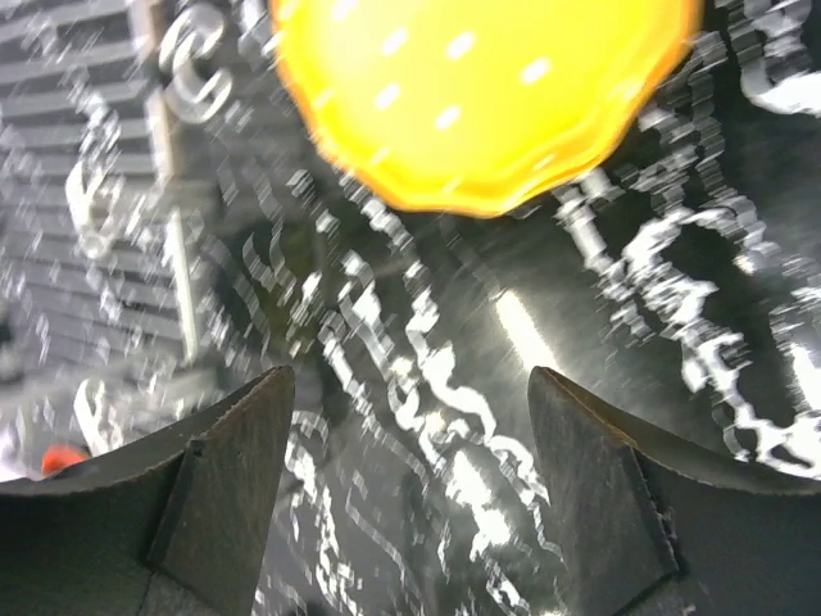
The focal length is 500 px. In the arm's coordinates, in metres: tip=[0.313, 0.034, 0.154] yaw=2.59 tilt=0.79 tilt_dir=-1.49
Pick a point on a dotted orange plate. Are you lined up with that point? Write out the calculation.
Dotted orange plate: at (459, 105)
Where the gripper would land if lowered vertically: (549, 290)
Error right in the picture ≈ -0.046 m
Error up in the picture ≈ 0.094 m
Picture right, in the arm's axes = (cos(yaw), sin(yaw)) = (cos(2.59), sin(2.59)) = (-0.852, 0.524)
Picture up, in the arm's axes = (-sin(yaw), cos(yaw)) = (-0.524, -0.852)
Move = error right × picture right + error up × picture up = -0.046 × (-0.852, 0.524) + 0.094 × (-0.524, -0.852) = (-0.010, -0.104) m
Target = tip + move = (0.313, 0.034) + (-0.010, -0.104) = (0.303, -0.070) m
Distance to move = √((-0.010)² + (-0.104)²) = 0.104 m
Lined up (within 0.02 m)? 0.104 ≥ 0.02, so no
